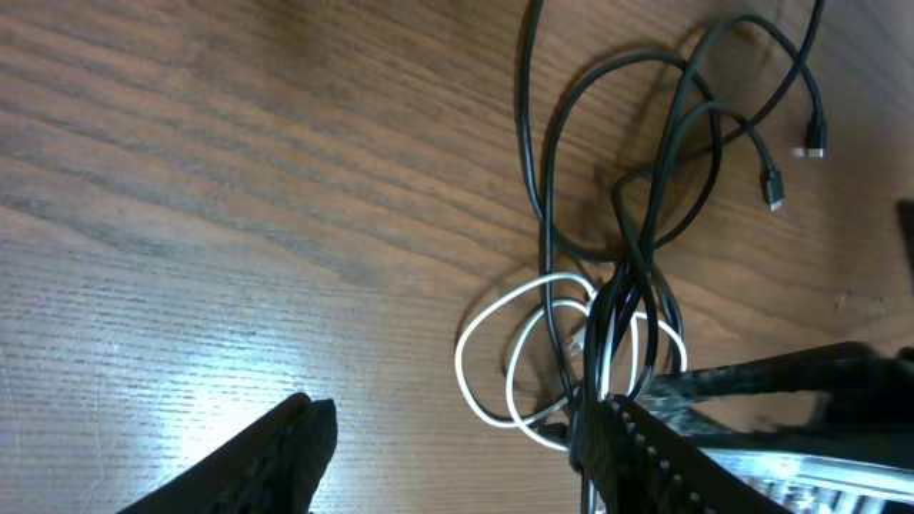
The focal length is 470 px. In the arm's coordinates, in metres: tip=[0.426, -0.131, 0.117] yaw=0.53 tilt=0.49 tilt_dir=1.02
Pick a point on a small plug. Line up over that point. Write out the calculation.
Small plug: pixel (817, 129)
Going straight down, the gripper lands at: (339, 273)
Error right in the picture ≈ 0.310 m
Error up in the picture ≈ 0.071 m
Picture right, in the arm's axes = (cos(yaw), sin(yaw)) = (cos(0.53), sin(0.53)) = (0.863, 0.506)
Picture up, in the arm's axes = (-sin(yaw), cos(yaw)) = (-0.506, 0.863)
Move = error right × picture right + error up × picture up = 0.310 × (0.863, 0.506) + 0.071 × (-0.506, 0.863) = (0.232, 0.218) m
New position = tip + move = (0.426, -0.131) + (0.232, 0.218) = (0.658, 0.087) m
Length of the move = √(0.232² + 0.218²) = 0.318 m
Lined up already (within 0.02 m)? 0.318 ≥ 0.02, so no
